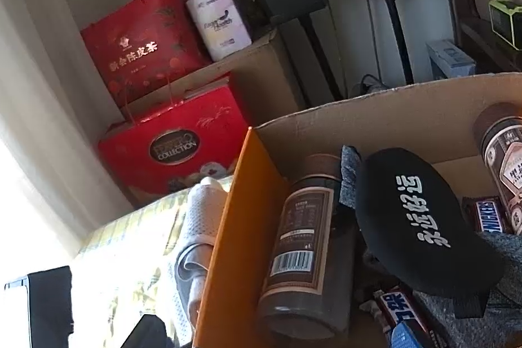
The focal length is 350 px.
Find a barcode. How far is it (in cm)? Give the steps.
Pixel: (292, 260)
Opposite edges: (273, 264), (313, 259)
Span in the image = sqrt((313 - 273)^2 + (264 - 259)^2) = 40 px
Physical span: about 2.8 cm
Distance from the camera = focal length * physical span / span in the image = 350 * 2.8 / 40 = 24.5 cm
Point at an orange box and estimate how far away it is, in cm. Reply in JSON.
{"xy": [439, 105], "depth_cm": 29.7}
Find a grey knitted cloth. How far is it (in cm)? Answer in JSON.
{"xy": [521, 298], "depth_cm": 16.6}
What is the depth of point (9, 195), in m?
0.393
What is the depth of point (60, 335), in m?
0.151
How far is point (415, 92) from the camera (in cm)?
29.4
